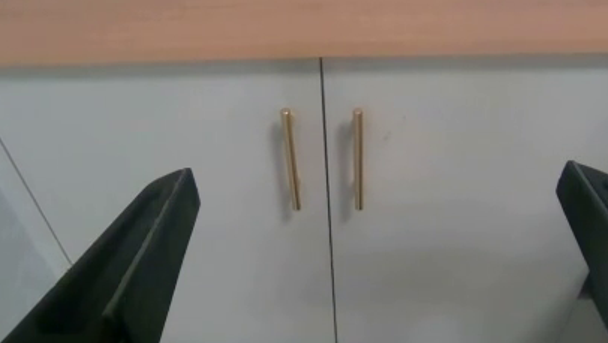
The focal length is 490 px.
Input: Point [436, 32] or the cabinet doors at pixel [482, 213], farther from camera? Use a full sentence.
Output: Between the cabinet doors at pixel [482, 213] and point [436, 32], the one that lies farther from the camera is the cabinet doors at pixel [482, 213].
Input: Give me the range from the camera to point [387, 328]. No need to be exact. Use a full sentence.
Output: The distance from the camera to point [387, 328] comes out to 33 inches.
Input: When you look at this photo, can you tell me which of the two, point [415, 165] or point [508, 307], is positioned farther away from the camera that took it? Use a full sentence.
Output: Comparing how far point [415, 165] and point [508, 307] are from the camera, the farther is point [508, 307].
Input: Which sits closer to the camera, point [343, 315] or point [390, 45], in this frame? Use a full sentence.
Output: Measured from the camera, the closer of point [343, 315] and point [390, 45] is point [390, 45].
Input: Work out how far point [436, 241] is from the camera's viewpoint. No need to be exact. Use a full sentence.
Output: The camera is separated from point [436, 241] by 27 inches.
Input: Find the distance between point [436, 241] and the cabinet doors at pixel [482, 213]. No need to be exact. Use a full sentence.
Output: The distance of point [436, 241] from the cabinet doors at pixel [482, 213] is about 3 inches.
